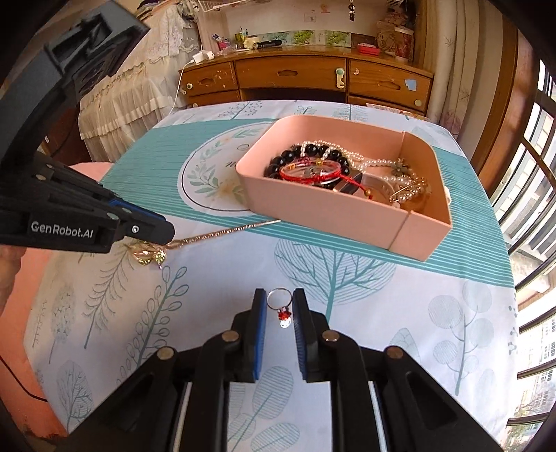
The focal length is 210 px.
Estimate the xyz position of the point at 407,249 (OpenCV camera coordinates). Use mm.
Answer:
(104, 8, 150)

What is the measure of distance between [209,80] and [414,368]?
118.0 centimetres

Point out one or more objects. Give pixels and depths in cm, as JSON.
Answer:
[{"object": "long gold hairpin", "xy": [222, 232], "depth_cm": 19.3}, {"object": "wooden dresser", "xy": [294, 79], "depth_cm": 70.5}, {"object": "red stone", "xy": [284, 314], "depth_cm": 13.6}, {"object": "pink tray", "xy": [323, 212], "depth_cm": 16.1}]

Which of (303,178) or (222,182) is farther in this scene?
(222,182)

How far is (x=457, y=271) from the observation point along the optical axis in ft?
0.461

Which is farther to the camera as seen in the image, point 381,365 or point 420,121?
point 420,121

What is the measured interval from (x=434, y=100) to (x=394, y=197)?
0.789m

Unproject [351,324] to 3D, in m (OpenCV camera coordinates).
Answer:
(0.051, 0.059, 0.134)

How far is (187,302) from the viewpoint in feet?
0.512

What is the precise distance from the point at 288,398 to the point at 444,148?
1.289ft

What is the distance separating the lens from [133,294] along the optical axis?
163mm

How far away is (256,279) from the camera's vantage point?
0.533 ft

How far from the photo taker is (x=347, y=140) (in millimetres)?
225

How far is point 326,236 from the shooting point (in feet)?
0.583

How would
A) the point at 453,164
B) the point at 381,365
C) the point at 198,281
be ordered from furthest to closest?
the point at 453,164 → the point at 198,281 → the point at 381,365

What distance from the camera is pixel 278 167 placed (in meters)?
0.215

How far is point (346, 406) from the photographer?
1.72 inches

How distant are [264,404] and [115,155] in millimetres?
1959
